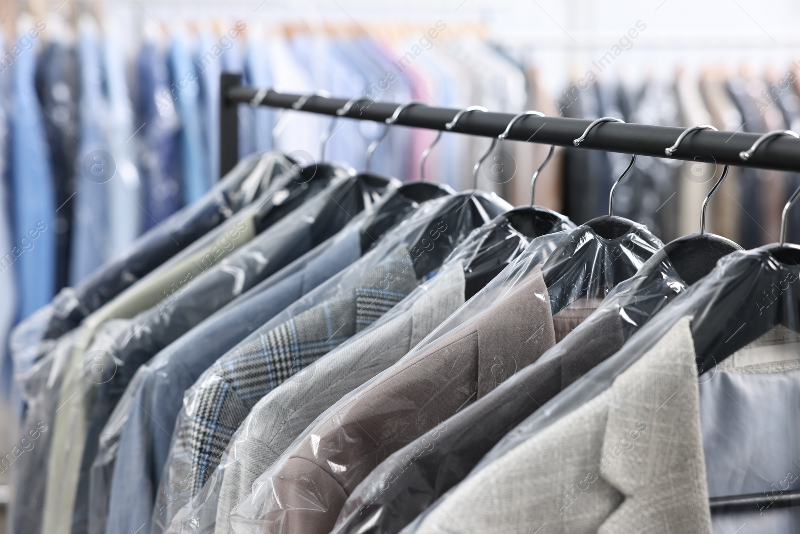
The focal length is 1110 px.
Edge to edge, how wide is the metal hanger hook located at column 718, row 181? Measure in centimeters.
4.8 centimeters.
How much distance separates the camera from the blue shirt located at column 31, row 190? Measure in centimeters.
224.5 centimeters.
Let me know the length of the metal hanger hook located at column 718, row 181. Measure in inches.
3.1 inches.
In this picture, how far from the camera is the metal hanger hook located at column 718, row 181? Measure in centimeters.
89.2 centimeters.
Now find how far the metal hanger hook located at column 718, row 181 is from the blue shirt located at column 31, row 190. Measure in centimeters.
168.7 centimeters.
